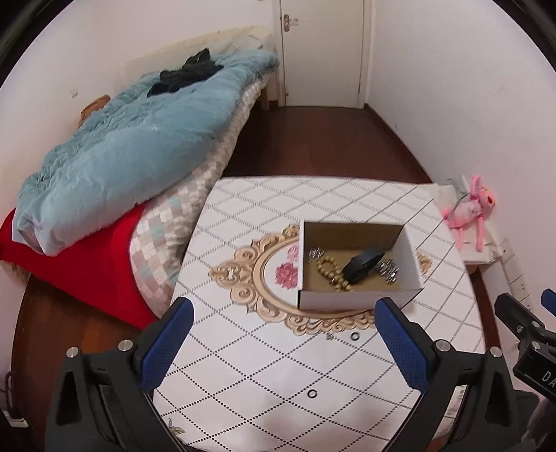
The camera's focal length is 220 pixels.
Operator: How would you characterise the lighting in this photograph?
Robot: Bright indoor lighting
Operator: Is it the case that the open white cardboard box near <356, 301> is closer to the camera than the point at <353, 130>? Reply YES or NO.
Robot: YES
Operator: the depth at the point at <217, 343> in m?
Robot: 0.284 m
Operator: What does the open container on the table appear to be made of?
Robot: It appears to be made of cardboard.
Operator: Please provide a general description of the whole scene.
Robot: The photograph shows a bedroom with a white table decorated with dark ornamental motifs in the foreground and an open box of small items resting on it. A bed with a blue cover stands to the left, and a pink soft toy is visible on the right. Dark gripper parts appear along the lower edges of the view.
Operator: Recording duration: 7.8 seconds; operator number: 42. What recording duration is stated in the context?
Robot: 7.8 seconds
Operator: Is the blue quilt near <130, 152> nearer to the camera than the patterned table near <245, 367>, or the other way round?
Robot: the patterned table
